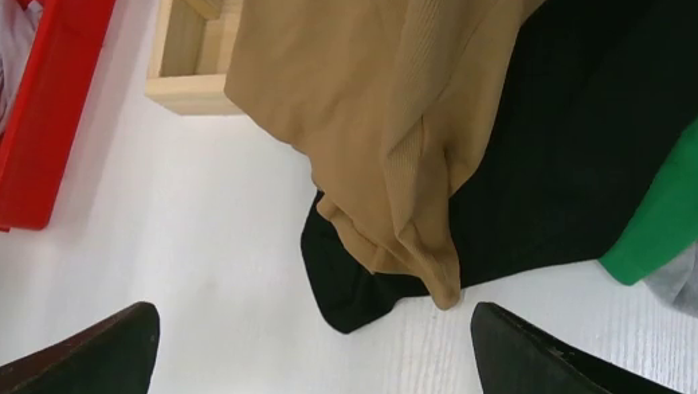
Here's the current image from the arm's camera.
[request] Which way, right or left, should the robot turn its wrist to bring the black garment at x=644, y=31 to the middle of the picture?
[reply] Right
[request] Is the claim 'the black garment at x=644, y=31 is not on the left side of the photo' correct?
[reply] Yes
